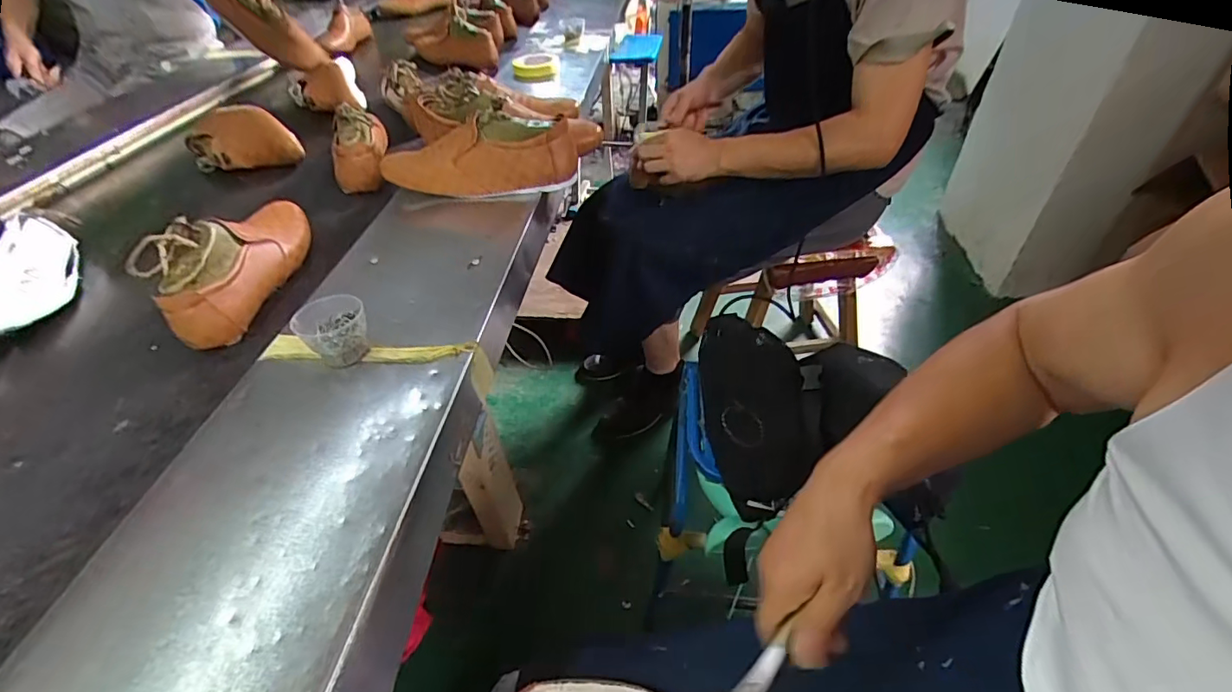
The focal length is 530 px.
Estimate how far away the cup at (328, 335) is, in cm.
51.3
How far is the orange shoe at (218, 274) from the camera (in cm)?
66.3
